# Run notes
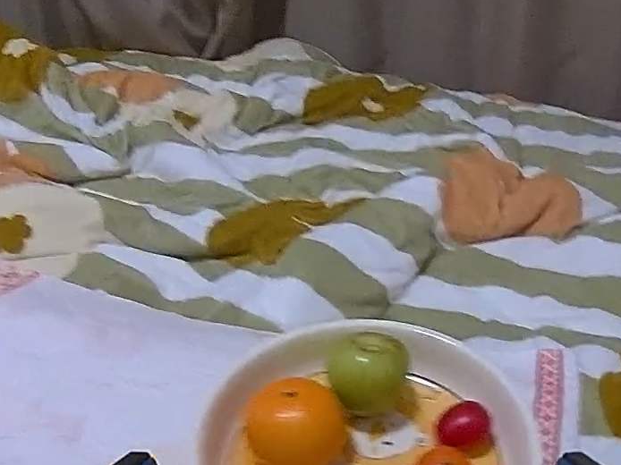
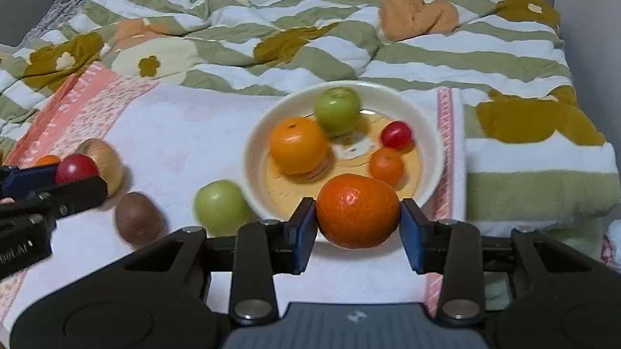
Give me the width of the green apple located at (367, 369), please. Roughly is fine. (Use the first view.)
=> The green apple located at (367, 369): about 5 cm.
